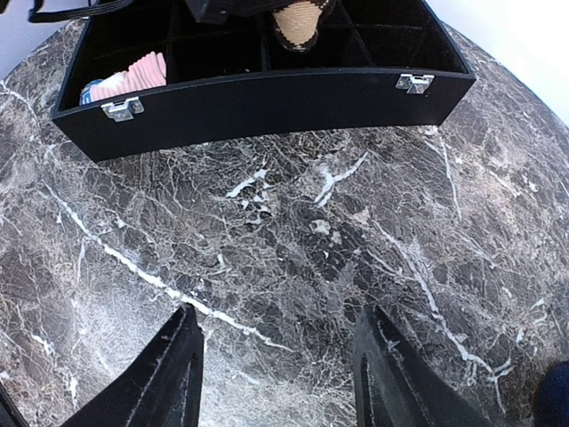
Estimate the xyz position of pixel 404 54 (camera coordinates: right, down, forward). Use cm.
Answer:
(14.0, -17.3, 28.1)

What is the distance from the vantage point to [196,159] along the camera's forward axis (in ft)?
0.844

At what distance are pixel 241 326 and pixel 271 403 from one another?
6.3 cm

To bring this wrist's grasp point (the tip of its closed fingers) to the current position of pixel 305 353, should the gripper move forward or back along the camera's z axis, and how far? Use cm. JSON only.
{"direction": "forward", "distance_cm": 12.8}

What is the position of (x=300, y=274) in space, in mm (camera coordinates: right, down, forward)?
(19, 46, 227)

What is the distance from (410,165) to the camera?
0.850 feet

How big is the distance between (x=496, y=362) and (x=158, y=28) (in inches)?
18.85

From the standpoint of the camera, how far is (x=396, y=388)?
50 mm

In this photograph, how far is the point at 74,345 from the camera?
203mm

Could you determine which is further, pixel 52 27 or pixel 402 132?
pixel 52 27

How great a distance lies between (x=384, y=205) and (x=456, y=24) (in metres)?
0.341

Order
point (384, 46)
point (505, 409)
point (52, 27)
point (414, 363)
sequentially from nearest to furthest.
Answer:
point (414, 363) → point (505, 409) → point (384, 46) → point (52, 27)

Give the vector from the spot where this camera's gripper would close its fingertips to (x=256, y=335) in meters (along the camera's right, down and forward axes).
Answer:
(-0.015, 0.060, 0.132)

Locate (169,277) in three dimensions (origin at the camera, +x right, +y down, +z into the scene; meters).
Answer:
(-0.083, 0.050, 0.224)

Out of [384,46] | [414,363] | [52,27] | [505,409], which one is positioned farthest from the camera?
[52,27]

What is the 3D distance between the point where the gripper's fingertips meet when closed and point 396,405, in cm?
3.9

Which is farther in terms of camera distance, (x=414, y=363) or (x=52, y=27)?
(x=52, y=27)

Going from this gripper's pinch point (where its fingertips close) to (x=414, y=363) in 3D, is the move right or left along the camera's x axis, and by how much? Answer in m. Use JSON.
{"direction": "right", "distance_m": 0.026}

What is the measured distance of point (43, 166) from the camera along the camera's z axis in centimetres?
25.5

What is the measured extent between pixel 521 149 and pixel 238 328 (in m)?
0.359

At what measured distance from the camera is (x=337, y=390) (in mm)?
199

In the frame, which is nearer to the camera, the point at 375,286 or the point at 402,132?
the point at 375,286

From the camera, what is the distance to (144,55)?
0.240 m

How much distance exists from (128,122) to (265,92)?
109mm

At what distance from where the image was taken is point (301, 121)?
0.252 metres

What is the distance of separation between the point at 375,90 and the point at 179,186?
0.179 metres

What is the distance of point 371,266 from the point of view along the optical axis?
23.0 centimetres
